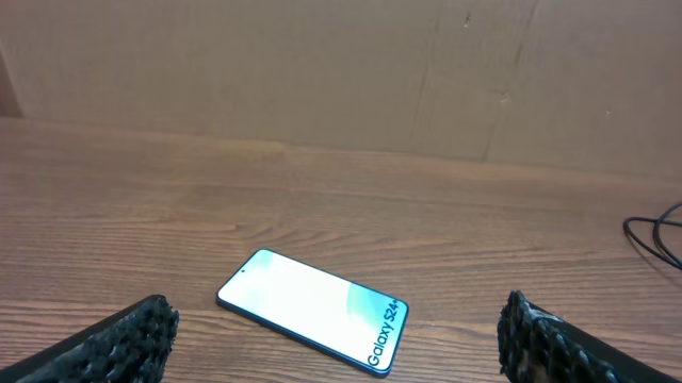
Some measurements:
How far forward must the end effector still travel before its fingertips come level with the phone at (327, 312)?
5.8in
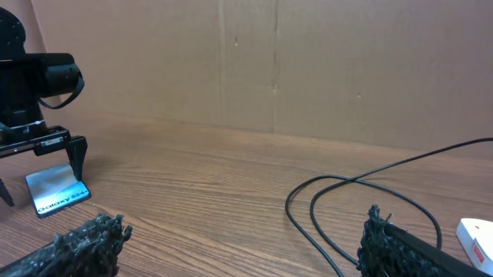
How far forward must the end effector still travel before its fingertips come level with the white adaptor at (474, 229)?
6.4in
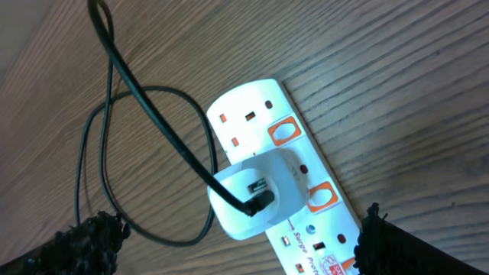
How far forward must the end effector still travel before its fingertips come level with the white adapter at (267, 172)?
2.4in
